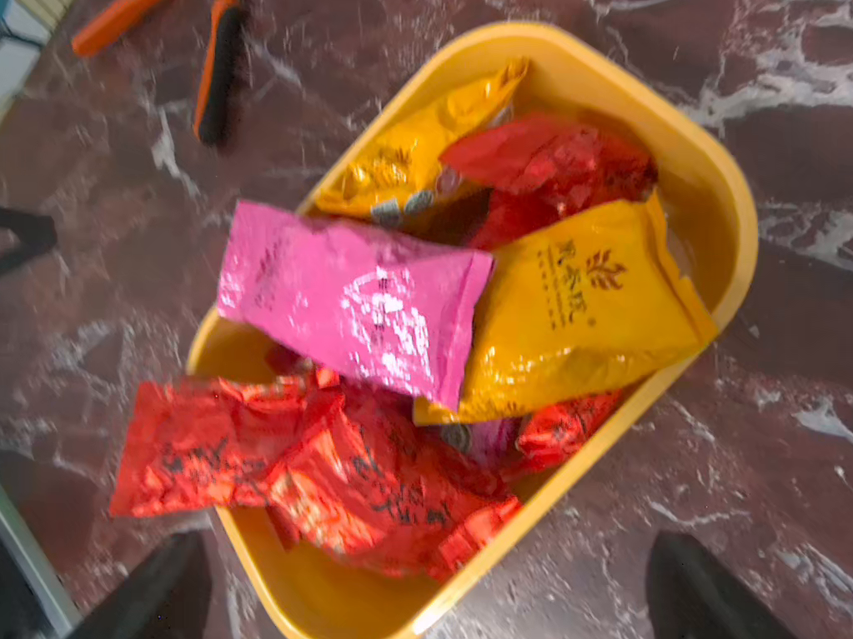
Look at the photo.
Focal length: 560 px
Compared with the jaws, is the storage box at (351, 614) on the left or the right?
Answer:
Left
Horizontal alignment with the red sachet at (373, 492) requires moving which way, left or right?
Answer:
Left
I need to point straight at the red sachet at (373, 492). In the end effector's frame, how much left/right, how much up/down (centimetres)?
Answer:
Left by 1.9 cm / down by 7.8 cm
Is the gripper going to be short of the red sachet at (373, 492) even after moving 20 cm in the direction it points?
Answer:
No
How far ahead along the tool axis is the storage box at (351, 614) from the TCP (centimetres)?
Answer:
8.3 cm
